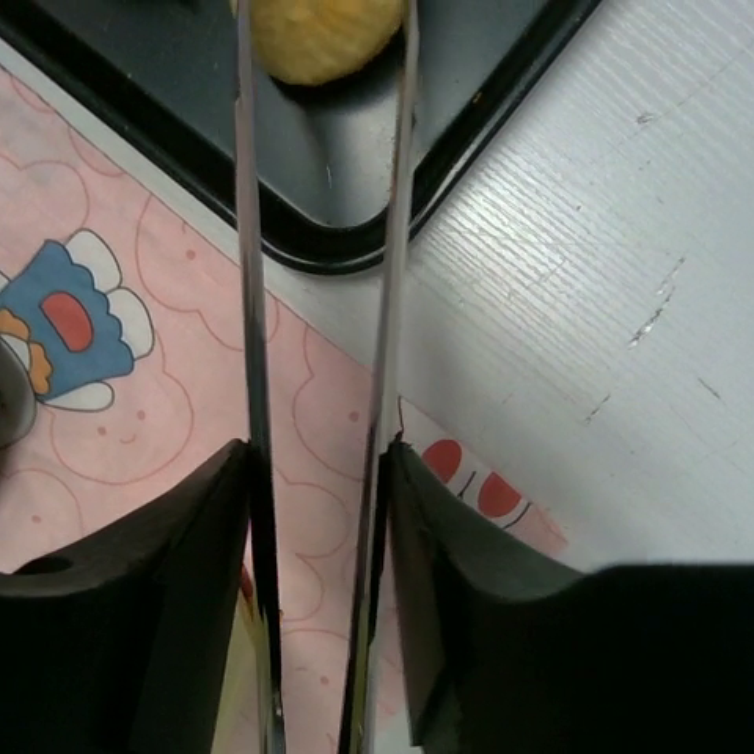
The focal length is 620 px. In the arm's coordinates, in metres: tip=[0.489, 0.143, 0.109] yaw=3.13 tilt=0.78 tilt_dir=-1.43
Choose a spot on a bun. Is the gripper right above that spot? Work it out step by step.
Bun: pixel (318, 38)
Spot straight below the gripper: (365, 402)
Error right in the picture ≈ -0.011 m
Error up in the picture ≈ 0.119 m
Picture right, in the arm's axes = (cos(yaw), sin(yaw)) = (cos(3.13), sin(3.13)) = (-1.000, 0.012)
Picture up, in the arm's axes = (-sin(yaw), cos(yaw)) = (-0.012, -1.000)
Move = error right × picture right + error up × picture up = -0.011 × (-1.000, 0.012) + 0.119 × (-0.012, -1.000) = (0.010, -0.119) m
New position = tip + move = (0.489, 0.143) + (0.010, -0.119) = (0.499, 0.024) m
Length of the move = √(0.010² + (-0.119)²) = 0.119 m
Lined up (within 0.02 m)? 0.119 ≥ 0.02, so no
